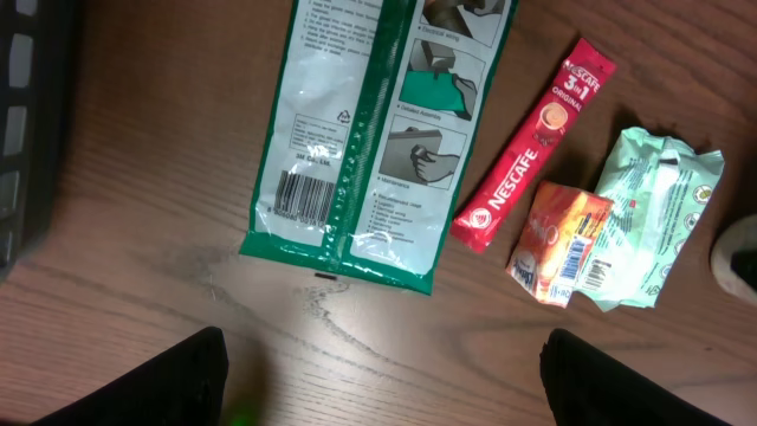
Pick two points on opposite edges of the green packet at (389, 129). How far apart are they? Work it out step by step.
Actual span ≈ 13.1 cm
Opposite edges: (273, 105), (471, 147)
Span in pixels = √((471 - 273)² + (147 - 105)²) = 202 px
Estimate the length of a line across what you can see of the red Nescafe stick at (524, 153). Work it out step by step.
Actual span ≈ 15.4 cm
Opposite edges: (462, 240), (598, 53)
Span in pixels = √((598 - 462)² + (240 - 53)²) = 231 px
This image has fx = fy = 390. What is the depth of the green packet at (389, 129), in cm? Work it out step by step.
Distance = focal length · actual span / span in pixels = 390 · 13.1 / 202 = 25.3 cm
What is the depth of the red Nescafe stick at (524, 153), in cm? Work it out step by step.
Distance = focal length · actual span / span in pixels = 390 · 15.4 / 231 = 26.0 cm
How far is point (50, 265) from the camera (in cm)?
27.1
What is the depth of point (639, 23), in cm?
25.6
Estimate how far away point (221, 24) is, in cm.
24.1
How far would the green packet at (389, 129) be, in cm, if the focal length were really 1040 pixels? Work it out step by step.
Distance = focal length · actual span / span in pixels = 1040 · 13.1 / 202 = 67.4 cm
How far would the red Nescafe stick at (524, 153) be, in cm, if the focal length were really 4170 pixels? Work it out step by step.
Distance = focal length · actual span / span in pixels = 4170 · 15.4 / 231 = 278.0 cm
